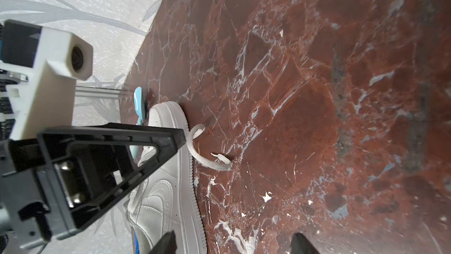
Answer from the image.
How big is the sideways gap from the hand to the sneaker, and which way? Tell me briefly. That's 10.2 centimetres to the left.
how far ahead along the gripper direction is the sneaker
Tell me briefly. Approximately 15.0 centimetres.
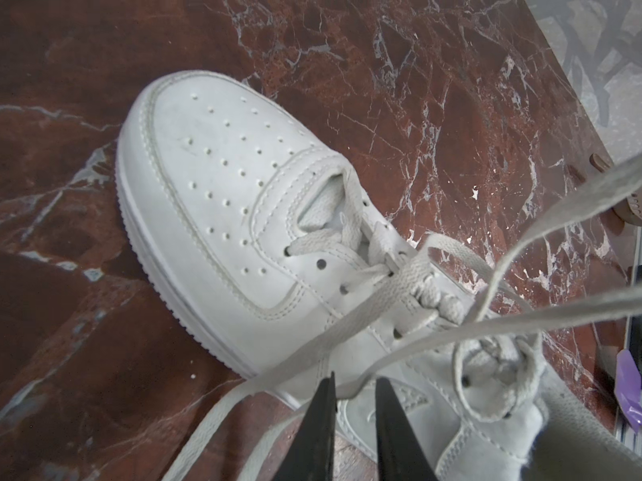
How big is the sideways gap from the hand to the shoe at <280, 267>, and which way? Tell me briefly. That's 2.8 centimetres to the left.
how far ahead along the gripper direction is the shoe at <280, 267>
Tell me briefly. Approximately 2.8 centimetres.
